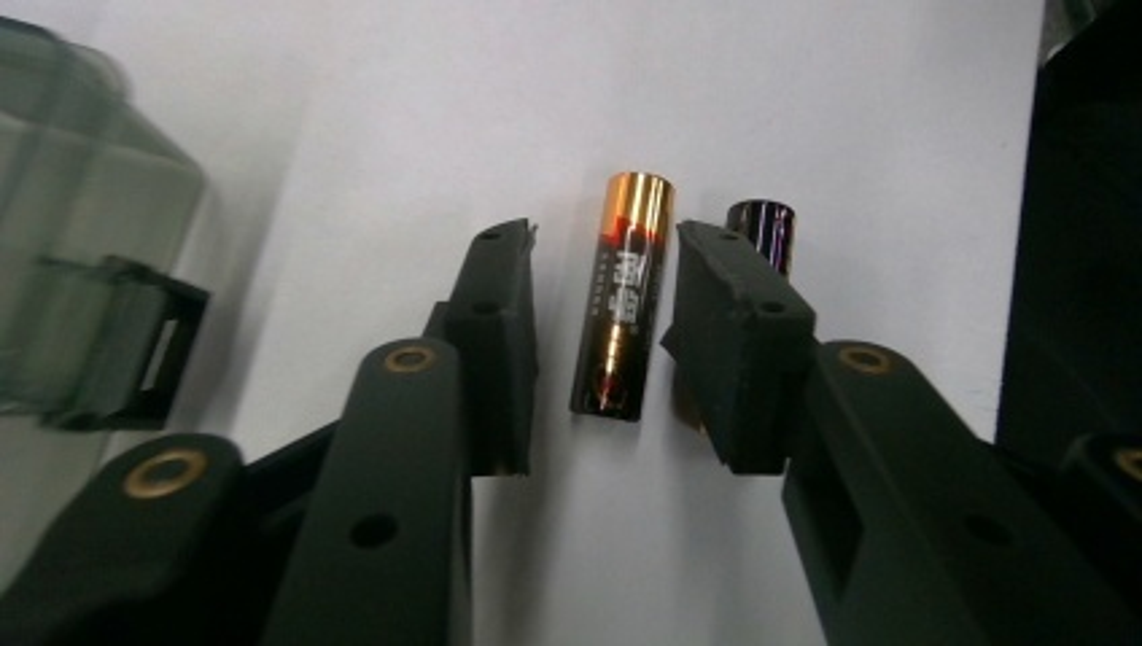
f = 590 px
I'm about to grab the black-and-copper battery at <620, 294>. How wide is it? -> 1.3 centimeters
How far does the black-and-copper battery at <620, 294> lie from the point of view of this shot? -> 11.3 centimeters
